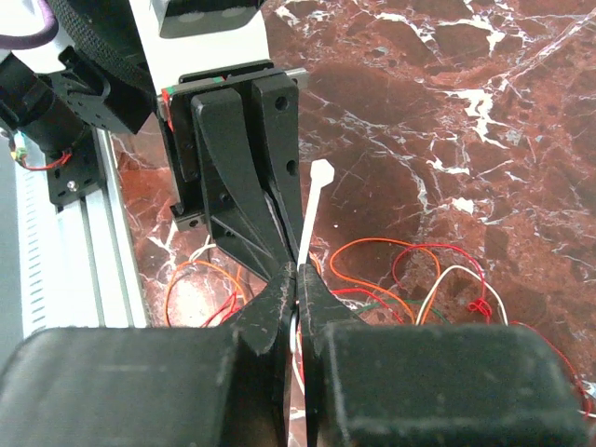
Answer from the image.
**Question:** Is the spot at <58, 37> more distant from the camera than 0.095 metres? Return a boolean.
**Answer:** true

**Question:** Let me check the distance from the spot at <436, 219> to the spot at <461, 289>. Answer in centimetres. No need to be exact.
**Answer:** 7 centimetres

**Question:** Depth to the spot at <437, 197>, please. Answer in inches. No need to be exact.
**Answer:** 14 inches

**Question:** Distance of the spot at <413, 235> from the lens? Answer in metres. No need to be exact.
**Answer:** 0.34 metres

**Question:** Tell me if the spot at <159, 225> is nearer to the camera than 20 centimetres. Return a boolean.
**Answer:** false

